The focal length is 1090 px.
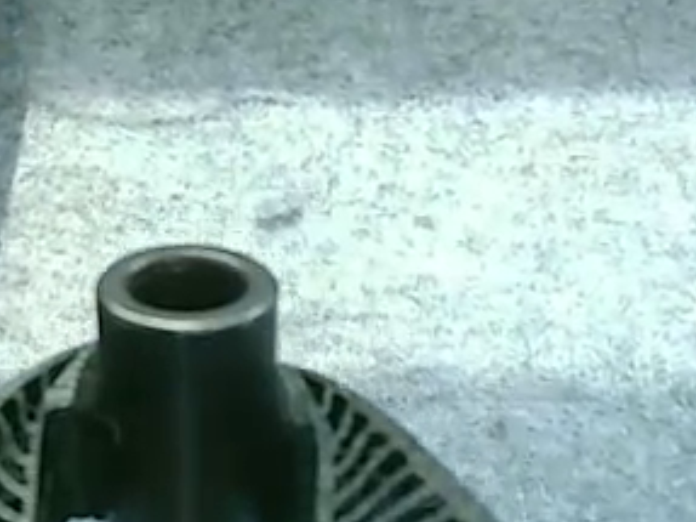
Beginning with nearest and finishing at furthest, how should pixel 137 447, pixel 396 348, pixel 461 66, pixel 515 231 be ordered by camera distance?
pixel 137 447, pixel 396 348, pixel 515 231, pixel 461 66

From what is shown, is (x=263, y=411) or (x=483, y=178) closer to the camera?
(x=263, y=411)

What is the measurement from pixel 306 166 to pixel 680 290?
93mm

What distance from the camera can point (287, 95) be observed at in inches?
11.28

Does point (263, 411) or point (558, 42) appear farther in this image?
point (558, 42)

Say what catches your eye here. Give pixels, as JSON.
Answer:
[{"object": "upright dark sleeve", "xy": [187, 309]}]

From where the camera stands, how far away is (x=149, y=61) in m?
0.287

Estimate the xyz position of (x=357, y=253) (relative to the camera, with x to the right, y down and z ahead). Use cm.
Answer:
(0.2, -0.2, 25.9)

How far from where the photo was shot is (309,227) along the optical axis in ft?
0.860

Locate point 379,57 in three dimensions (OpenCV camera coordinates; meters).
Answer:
(0.009, -0.056, 0.300)

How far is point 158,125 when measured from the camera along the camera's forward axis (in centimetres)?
27.4

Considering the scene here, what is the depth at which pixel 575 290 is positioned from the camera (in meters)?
0.262

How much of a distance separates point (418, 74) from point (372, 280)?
2.82 inches

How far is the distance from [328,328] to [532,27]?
12.2 cm

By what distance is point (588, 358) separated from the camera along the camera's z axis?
25.1 cm

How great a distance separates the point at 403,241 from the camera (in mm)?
264

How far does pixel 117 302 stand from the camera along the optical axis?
10.2 cm

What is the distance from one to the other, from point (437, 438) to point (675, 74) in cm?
13.9
